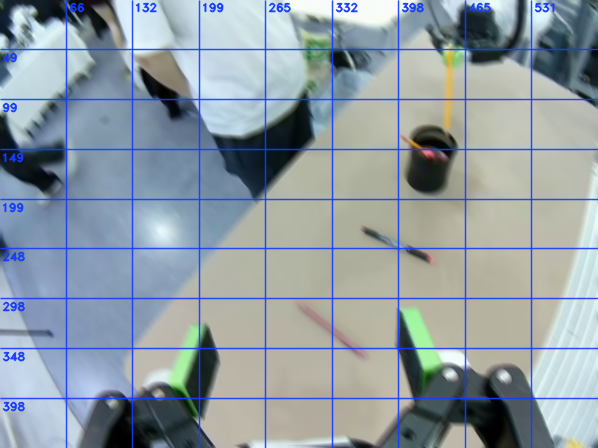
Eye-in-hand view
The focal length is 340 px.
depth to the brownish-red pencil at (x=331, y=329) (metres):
0.5
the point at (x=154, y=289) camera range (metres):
1.7
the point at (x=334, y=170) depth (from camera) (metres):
0.7
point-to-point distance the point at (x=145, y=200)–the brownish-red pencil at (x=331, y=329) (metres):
1.8
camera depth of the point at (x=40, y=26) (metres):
2.7
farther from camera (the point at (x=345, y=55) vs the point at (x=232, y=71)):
point at (x=345, y=55)
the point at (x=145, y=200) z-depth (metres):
2.0
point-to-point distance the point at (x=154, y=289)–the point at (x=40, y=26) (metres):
3.8
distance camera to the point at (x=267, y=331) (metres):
0.5
